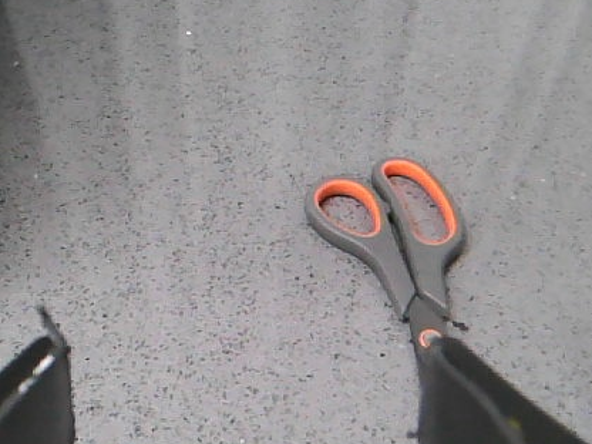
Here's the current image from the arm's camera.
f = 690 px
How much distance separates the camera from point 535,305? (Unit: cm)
34 cm or so.

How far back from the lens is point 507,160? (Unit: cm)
Estimated at 41 cm.

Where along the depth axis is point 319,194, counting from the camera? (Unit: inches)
About 15 in from the camera.

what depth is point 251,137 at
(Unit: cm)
Somewhere near 41 cm.

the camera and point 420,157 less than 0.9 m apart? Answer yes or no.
yes

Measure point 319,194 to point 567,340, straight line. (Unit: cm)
Approximately 14 cm.

